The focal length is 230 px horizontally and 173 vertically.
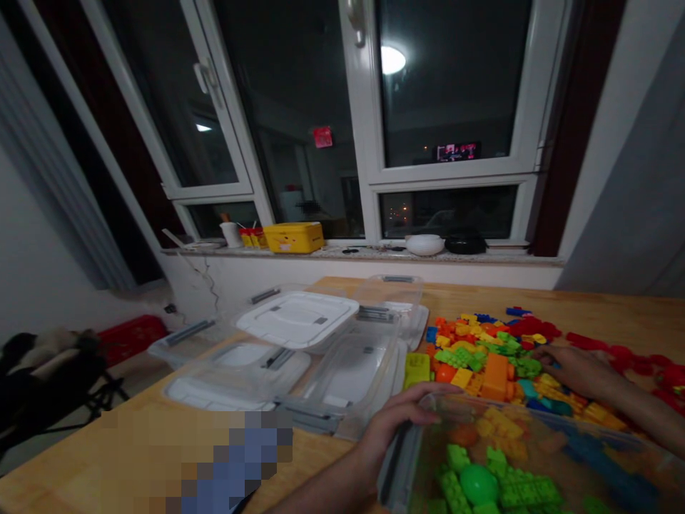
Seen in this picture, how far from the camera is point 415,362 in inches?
17.09

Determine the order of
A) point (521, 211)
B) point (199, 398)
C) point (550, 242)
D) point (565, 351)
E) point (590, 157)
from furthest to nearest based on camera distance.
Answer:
point (521, 211) → point (550, 242) → point (590, 157) → point (199, 398) → point (565, 351)

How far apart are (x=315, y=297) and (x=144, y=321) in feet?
6.172

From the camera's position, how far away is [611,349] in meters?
0.379

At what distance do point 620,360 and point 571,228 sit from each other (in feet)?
1.507

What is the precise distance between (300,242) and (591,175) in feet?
3.214

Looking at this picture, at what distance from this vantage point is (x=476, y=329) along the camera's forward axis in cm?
46.4

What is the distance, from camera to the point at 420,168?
0.799 metres

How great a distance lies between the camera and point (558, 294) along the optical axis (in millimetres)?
639

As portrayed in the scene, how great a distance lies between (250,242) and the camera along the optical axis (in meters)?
1.224

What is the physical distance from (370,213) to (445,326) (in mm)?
663

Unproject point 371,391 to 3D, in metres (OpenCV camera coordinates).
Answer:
(0.051, 0.311, 0.390)

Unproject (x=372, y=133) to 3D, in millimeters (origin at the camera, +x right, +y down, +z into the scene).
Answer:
(113, -593, 820)

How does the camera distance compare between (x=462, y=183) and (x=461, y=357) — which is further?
(x=462, y=183)

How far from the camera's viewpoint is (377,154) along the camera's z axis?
2.805 ft

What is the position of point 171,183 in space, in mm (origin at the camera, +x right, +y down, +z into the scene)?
(-889, -517, 1381)

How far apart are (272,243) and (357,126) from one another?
2.277 feet

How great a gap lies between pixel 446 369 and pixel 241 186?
126.4 cm

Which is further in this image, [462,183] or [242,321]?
[462,183]

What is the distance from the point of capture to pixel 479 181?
76.2 centimetres

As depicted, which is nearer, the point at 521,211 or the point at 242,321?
the point at 242,321

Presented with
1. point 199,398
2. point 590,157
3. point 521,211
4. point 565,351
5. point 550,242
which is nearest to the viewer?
point 565,351

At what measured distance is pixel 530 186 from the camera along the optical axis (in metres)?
0.674
